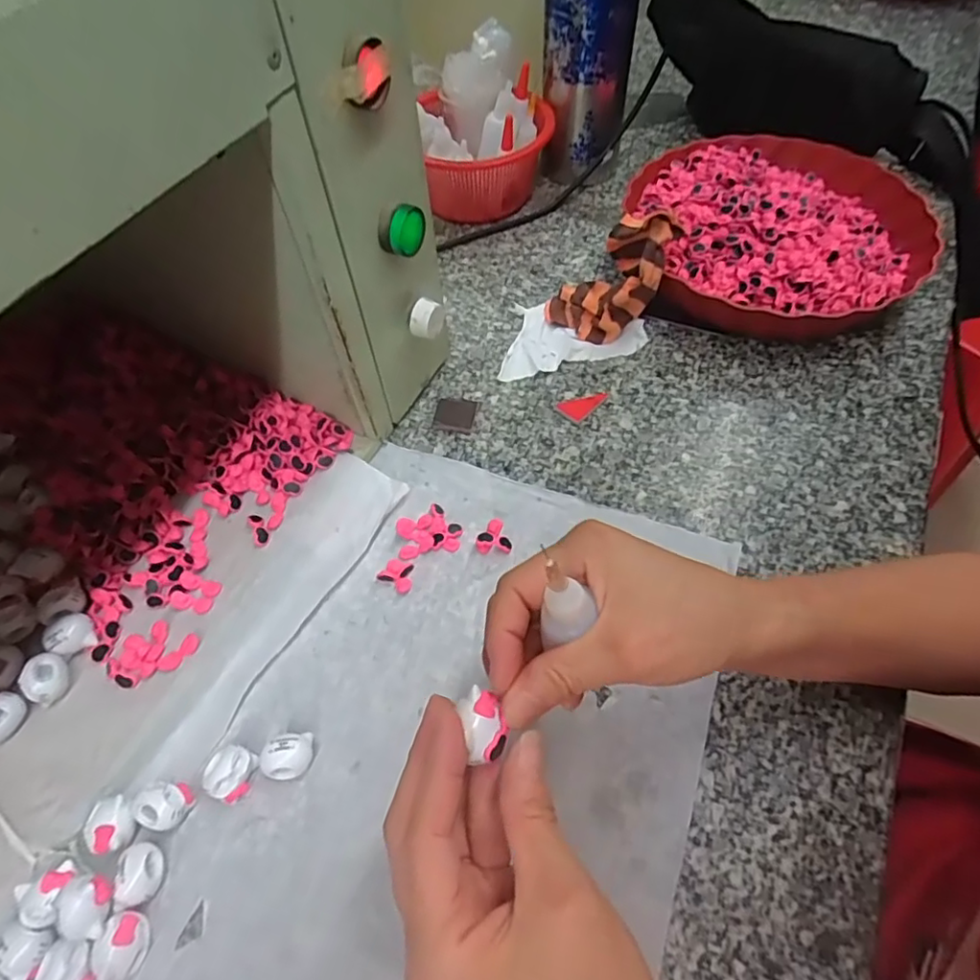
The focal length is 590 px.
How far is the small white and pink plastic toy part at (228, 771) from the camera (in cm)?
31.1
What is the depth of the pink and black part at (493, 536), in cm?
38.7
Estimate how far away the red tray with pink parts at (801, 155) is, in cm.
51.3
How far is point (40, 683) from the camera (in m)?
0.31
